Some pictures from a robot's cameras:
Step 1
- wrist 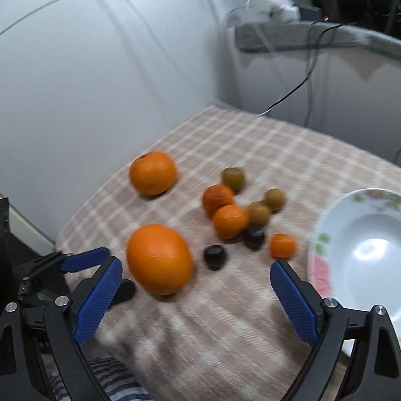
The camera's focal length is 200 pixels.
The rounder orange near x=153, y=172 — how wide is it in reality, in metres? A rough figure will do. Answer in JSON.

{"value_m": 0.07}

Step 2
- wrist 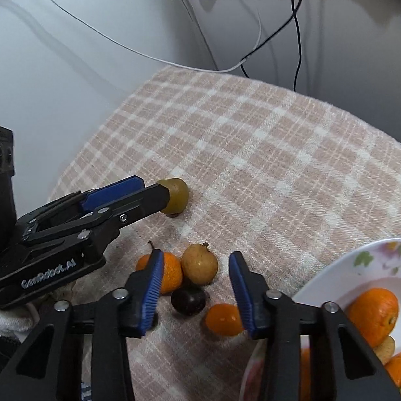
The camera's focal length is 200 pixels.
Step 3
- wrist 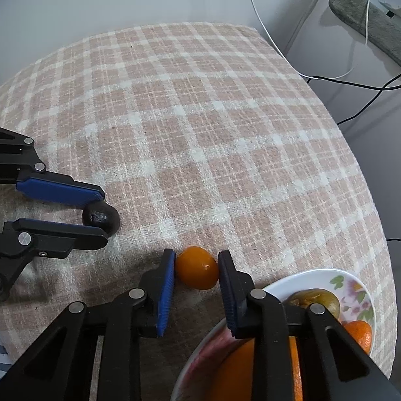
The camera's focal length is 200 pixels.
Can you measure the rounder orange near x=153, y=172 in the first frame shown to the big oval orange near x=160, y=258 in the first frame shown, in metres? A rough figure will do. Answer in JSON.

{"value_m": 0.14}

